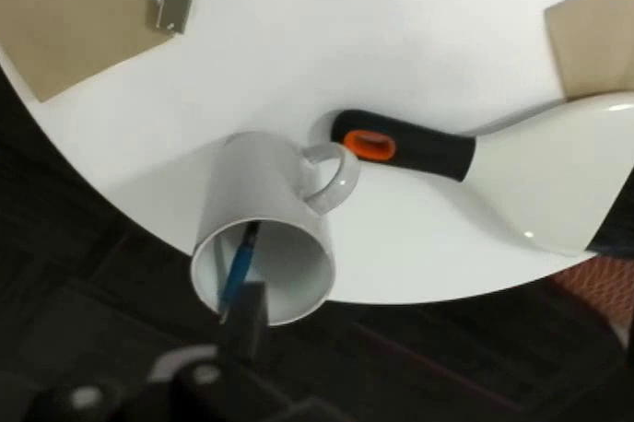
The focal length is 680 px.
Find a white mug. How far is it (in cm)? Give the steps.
Pixel: (263, 186)
Opposite edges: (204, 211), (329, 240)
Size in the image = √((329 - 204)² + (240 - 211)²) = 128 px
Real size ≈ 7.9 cm
Depth = focal length × real size / size in the image = 680 × 7.9 / 128 = 42.0 cm
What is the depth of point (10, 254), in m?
1.436
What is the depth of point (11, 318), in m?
1.542
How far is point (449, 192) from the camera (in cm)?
55.6
